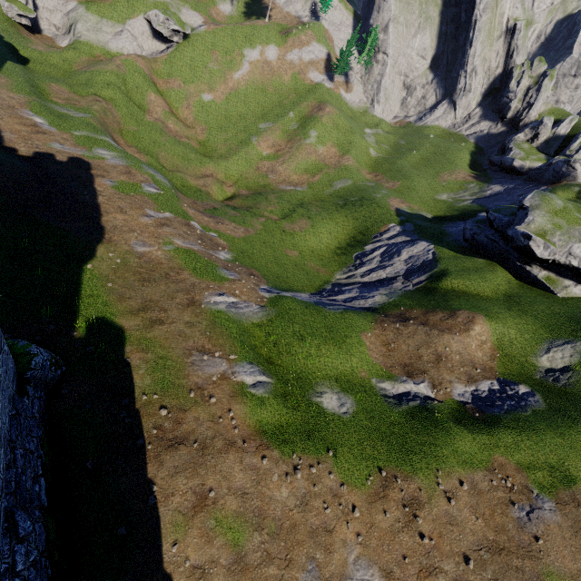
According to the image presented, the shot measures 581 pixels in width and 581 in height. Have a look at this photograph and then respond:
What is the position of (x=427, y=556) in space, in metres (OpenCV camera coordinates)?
(5.93, 11.52, 12.60)

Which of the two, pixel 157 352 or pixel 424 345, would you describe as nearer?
pixel 157 352

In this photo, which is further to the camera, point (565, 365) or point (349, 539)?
point (565, 365)

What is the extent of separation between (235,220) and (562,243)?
33.6 metres

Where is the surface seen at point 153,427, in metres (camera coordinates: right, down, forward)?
(-6.13, 6.13, 13.02)

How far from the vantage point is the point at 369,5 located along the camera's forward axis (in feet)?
214

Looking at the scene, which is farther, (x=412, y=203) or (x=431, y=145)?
(x=431, y=145)

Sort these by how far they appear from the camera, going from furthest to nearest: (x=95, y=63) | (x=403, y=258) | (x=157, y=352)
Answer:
(x=95, y=63) → (x=403, y=258) → (x=157, y=352)

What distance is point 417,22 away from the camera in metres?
64.2

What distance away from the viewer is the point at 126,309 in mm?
17734

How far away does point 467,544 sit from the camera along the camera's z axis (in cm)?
1305

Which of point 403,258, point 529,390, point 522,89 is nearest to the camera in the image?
point 529,390

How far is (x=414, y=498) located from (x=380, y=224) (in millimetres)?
34104

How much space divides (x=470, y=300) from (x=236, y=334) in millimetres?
21676

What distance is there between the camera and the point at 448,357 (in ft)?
73.2

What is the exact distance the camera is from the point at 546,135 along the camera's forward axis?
175 ft

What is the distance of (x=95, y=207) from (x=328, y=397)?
928 inches

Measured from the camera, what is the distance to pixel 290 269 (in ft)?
109

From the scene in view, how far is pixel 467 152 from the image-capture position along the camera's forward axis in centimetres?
5900

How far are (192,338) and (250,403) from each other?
213 inches

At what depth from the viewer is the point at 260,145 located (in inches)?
2048

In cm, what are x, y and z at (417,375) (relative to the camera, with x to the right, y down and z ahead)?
(918, 615, 2105)

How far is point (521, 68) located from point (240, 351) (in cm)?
8105
